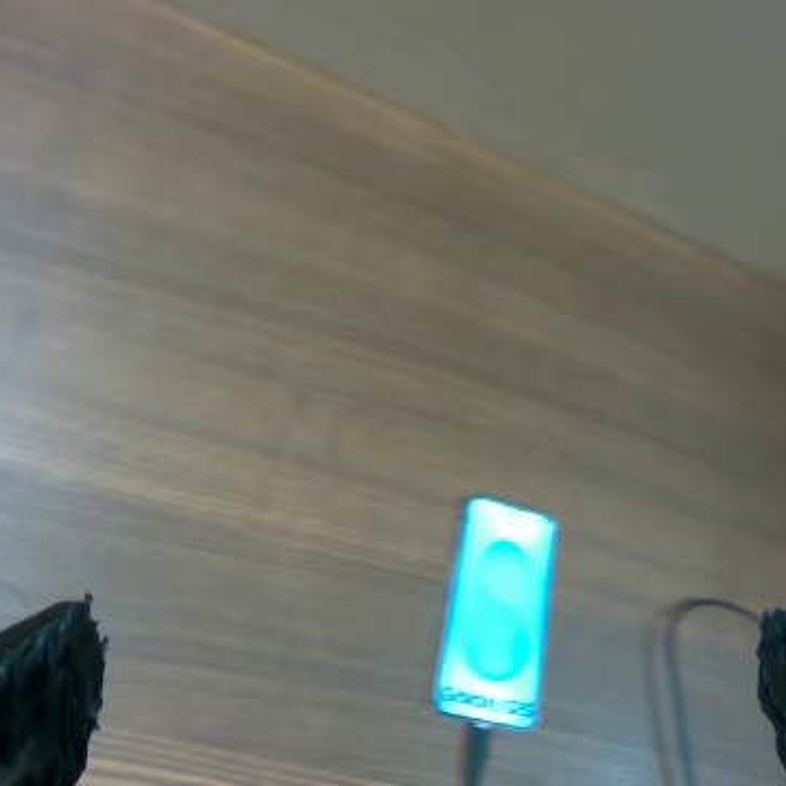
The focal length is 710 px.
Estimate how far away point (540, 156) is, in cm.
65.1
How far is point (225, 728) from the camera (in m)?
0.401
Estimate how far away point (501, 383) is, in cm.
56.2
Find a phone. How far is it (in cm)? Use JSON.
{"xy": [490, 684], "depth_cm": 46.4}
